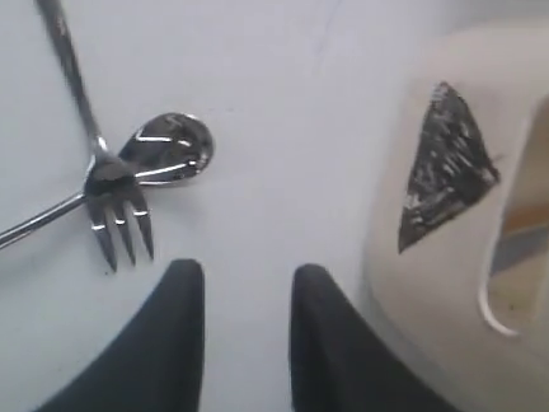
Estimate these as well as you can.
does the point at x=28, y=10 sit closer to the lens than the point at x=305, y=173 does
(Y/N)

Y

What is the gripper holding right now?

Nothing; it's empty.

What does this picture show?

A gripper's two dark fingers are over a white surface with a metal fork lying across a spoon on the left and a pale container with a dark, shiny triangular patch on the right.

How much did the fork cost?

The photo can't show what the fork cost.

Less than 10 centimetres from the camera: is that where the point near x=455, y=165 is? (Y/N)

N

